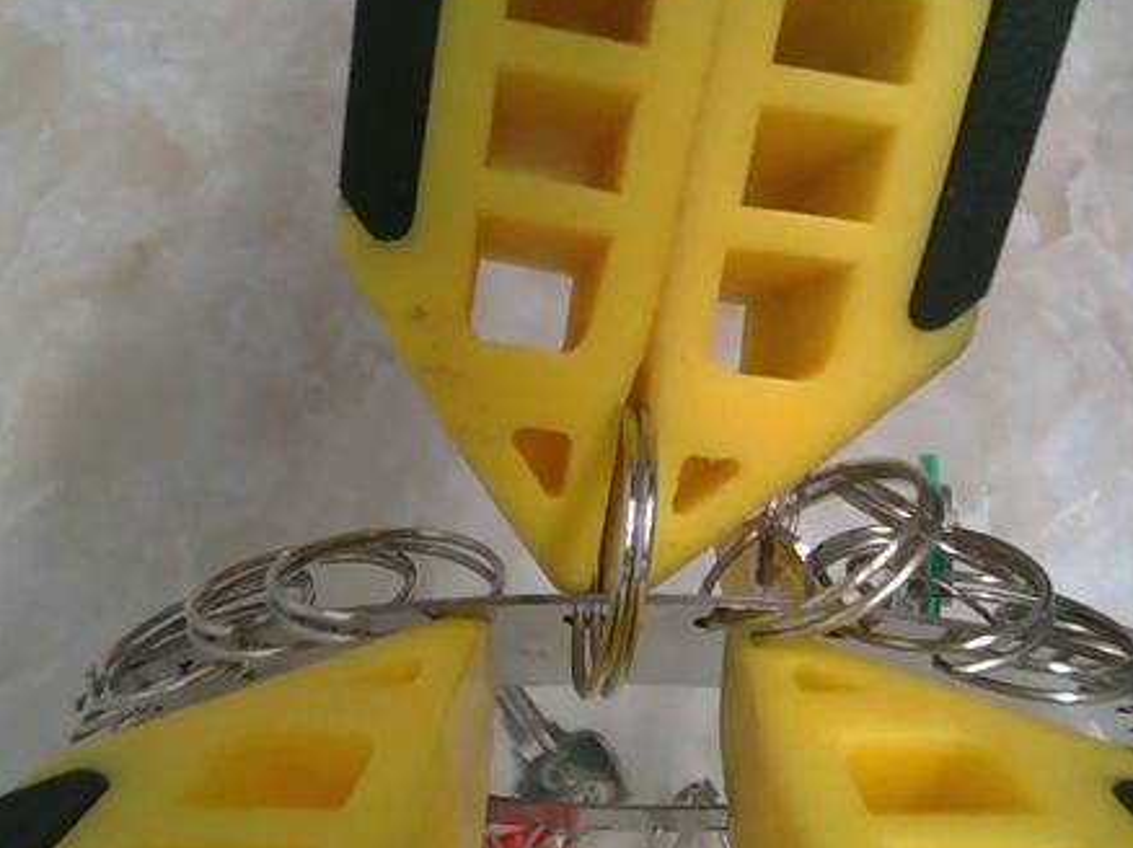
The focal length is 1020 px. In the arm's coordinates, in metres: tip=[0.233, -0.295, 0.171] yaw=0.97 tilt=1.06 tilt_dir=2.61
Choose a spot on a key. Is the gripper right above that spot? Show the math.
Key: pixel (570, 766)
Spot straight below the gripper: (609, 674)
Gap right in the picture ≈ -0.029 m
Gap up in the picture ≈ 0.020 m (as if seen from straight overhead; perspective puts the point's pixel below the landing spot)
Picture right, in the arm's axes = (cos(yaw), sin(yaw)) = (cos(0.97), sin(0.97)) = (0.565, 0.825)
Picture up, in the arm's axes = (-sin(yaw), cos(yaw)) = (-0.825, 0.565)
Move = gap right * picture right + gap up * picture up = -0.029 * (0.565, 0.825) + 0.020 * (-0.825, 0.565) = (-0.033, -0.013) m
Target = tip + move = (0.233, -0.295) + (-0.033, -0.013) = (0.200, -0.308) m
Distance to move = sqrt((-0.033)^2 + (-0.013)^2) = 0.035 m
Lined up (within 0.02 m)? 0.035 >= 0.02, so no
